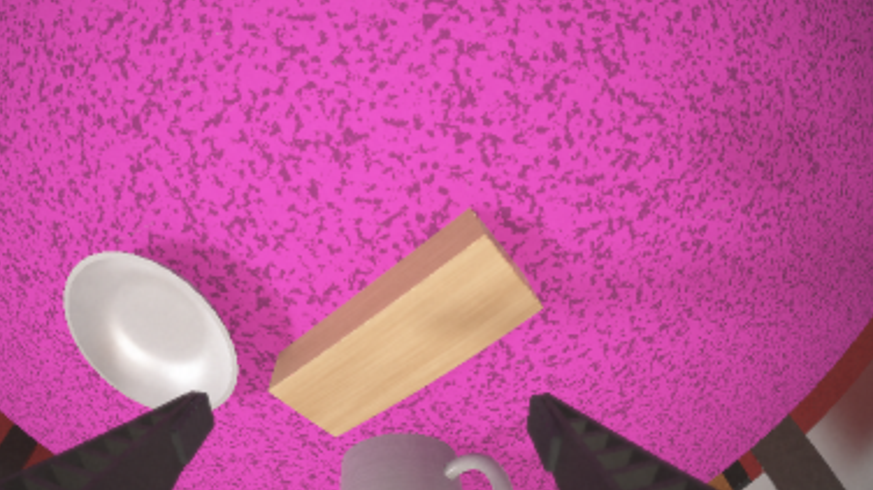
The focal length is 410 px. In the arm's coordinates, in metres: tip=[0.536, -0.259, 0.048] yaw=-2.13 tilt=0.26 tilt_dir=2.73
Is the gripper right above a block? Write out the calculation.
Block: at (405, 328)
Where the gripper would land: (371, 248)
Offset right in the image ≈ 0.012 m
Offset up in the image ≈ -0.022 m
Image right, in the arm's axes = (cos(yaw), sin(yaw)) = (cos(-2.13), sin(-2.13)) = (-0.531, -0.848)
Image up, in the arm's axes = (-sin(yaw), cos(yaw)) = (0.848, -0.531)
Move = offset right * image right + offset up * image up = 0.012 * (-0.531, -0.848) + (-0.022) * (0.848, -0.531) = (-0.025, 0.002) m
New position = tip + move = (0.536, -0.259) + (-0.025, 0.002) = (0.511, -0.257) m
Distance to move = sqrt((-0.025)^2 + 0.002^2) = 0.025 m
Lined up (within 0.02 m)? 0.025 >= 0.02, so no
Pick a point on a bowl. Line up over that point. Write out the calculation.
Bowl: at (149, 330)
Where the gripper would land: (371, 248)
Offset right in the image ≈ -0.121 m
Offset up in the image ≈ -0.043 m
Image right, in the arm's axes = (cos(yaw), sin(yaw)) = (cos(-2.13), sin(-2.13)) = (-0.531, -0.848)
Image up, in the arm's axes = (-sin(yaw), cos(yaw)) = (0.848, -0.531)
Move = offset right * image right + offset up * image up = -0.121 * (-0.531, -0.848) + (-0.043) * (0.848, -0.531) = (0.028, 0.125) m
New position = tip + move = (0.536, -0.259) + (0.028, 0.125) = (0.564, -0.134) m
Distance to move = sqrt(0.028^2 + 0.125^2) = 0.128 m
Lined up to begin with (within 0.02 m)? 0.128 >= 0.02, so no
